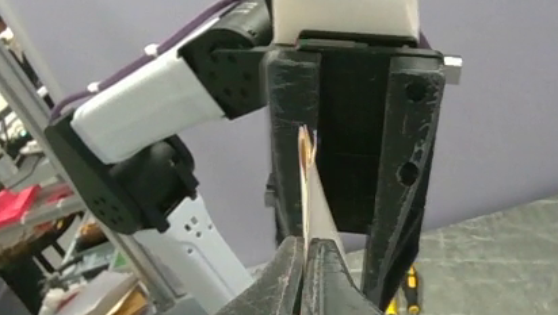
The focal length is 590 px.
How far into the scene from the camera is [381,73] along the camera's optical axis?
237mm

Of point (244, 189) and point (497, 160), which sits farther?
point (244, 189)

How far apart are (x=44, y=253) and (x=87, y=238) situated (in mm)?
665

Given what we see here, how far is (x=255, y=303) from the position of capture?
3.85 inches

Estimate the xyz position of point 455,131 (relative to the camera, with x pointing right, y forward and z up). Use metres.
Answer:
(0.262, 0.850, 0.038)

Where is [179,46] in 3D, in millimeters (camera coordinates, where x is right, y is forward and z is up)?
(-65, 399, 73)

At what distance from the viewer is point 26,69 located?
2.923 feet

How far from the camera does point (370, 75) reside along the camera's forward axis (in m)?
0.238

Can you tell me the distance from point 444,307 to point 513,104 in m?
0.306

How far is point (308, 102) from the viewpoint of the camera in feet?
0.778

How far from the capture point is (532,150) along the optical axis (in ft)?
2.822

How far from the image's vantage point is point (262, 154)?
89.6 cm

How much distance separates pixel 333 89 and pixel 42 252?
1915mm

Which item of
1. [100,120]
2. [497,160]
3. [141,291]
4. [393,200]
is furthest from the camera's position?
[141,291]

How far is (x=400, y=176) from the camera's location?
23.7cm

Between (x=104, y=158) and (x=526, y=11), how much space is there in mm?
561

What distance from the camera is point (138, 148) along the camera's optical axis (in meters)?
0.498

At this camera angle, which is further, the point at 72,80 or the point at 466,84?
the point at 72,80

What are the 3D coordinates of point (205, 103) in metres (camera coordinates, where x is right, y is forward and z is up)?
(-0.050, 0.417, 0.037)

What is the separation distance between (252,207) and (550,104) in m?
0.480

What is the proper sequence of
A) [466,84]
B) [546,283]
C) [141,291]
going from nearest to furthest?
[546,283] → [466,84] → [141,291]

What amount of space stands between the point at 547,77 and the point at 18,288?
6.628 feet
